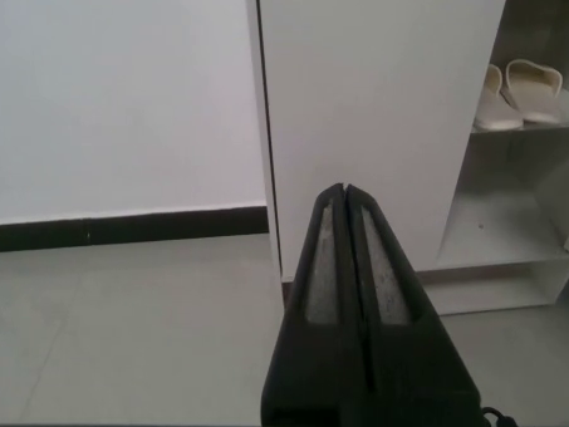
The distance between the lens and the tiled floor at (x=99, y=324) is 75cm.
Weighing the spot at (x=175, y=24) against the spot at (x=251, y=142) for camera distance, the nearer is the spot at (x=175, y=24).
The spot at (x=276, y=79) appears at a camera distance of 40cm.
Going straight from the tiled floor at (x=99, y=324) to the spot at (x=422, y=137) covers 63cm.
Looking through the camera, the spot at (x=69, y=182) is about 79cm away.
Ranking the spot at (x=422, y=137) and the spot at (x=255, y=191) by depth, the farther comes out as the spot at (x=255, y=191).
